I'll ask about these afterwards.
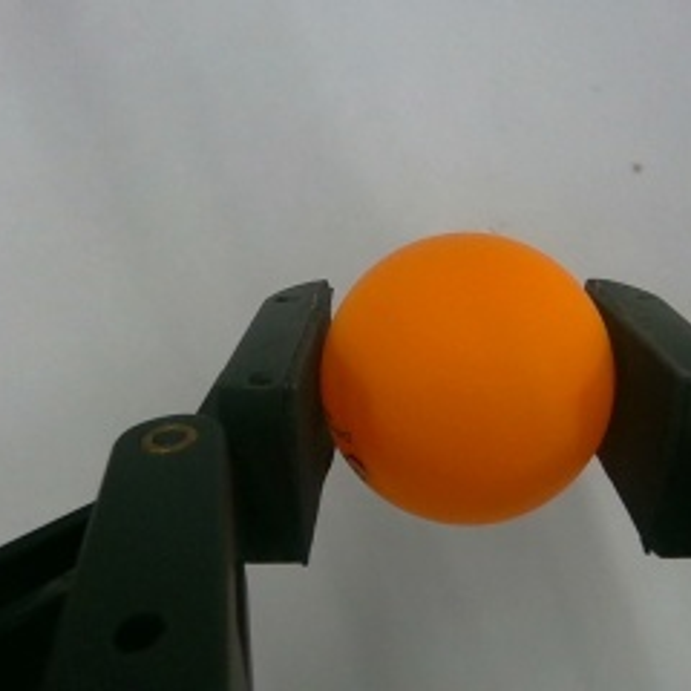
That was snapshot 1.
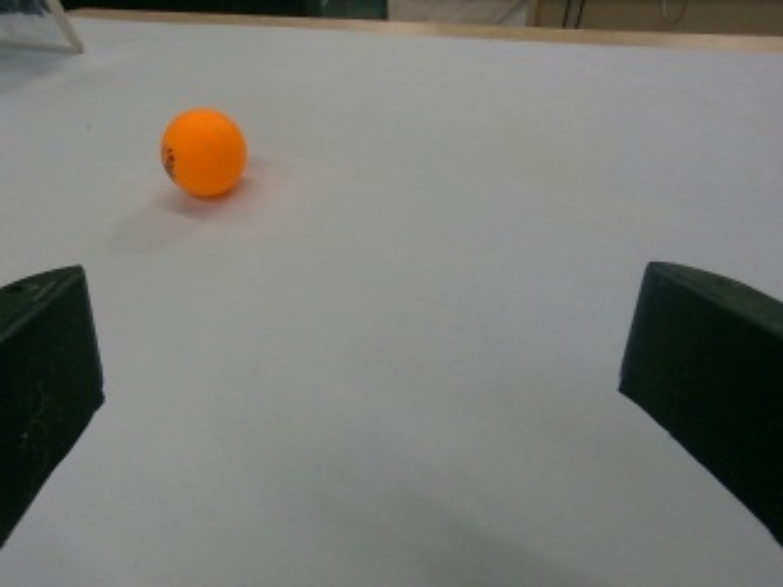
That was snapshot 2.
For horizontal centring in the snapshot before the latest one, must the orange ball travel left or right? left
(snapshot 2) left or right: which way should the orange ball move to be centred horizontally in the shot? right
